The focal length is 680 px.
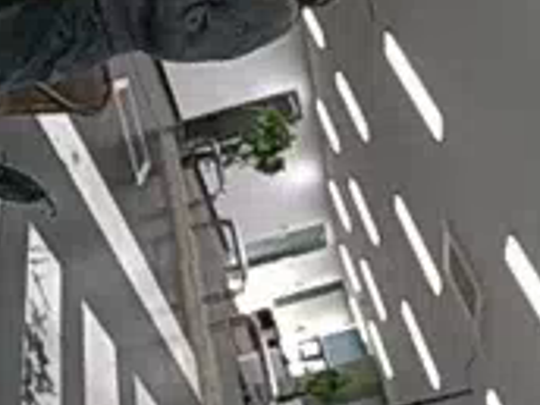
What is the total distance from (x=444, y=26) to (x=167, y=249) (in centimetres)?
361.9

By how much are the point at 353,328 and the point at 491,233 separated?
203.47 inches

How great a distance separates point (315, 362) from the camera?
10.29 meters

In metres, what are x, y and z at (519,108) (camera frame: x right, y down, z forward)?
(1.471, -0.570, 4.161)

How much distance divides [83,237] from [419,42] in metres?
3.20

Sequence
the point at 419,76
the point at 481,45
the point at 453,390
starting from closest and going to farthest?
1. the point at 481,45
2. the point at 419,76
3. the point at 453,390

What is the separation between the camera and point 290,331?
10.23 meters

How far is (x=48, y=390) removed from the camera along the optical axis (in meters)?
2.99

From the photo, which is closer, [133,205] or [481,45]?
[481,45]

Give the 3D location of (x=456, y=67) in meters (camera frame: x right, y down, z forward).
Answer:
(1.348, -0.993, 5.032)

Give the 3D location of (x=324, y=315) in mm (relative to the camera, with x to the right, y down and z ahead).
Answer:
(762, 1609, 10211)

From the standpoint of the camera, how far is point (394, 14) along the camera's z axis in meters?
6.13

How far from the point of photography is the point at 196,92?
9.68 meters

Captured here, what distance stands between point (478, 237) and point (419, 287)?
2.84 meters

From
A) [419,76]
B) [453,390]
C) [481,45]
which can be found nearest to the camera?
[481,45]

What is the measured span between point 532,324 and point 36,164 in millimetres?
3601

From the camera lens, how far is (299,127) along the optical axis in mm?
9783

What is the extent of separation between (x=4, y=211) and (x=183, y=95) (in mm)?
6879

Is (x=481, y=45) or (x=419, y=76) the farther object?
(x=419, y=76)

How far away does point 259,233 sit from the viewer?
10.02 meters

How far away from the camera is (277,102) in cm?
969.8

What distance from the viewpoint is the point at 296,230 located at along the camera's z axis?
10043 mm

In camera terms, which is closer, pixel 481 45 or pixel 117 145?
pixel 481 45
